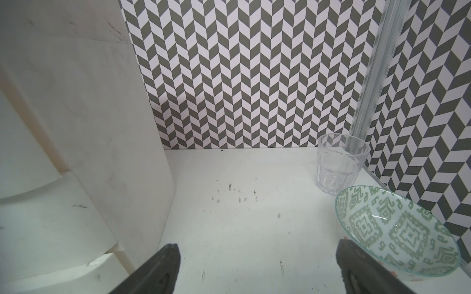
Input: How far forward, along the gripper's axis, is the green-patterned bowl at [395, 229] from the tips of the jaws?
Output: 0.096 metres
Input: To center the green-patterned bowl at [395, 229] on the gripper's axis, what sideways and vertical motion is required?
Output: Right 0.201 metres, down 0.099 metres
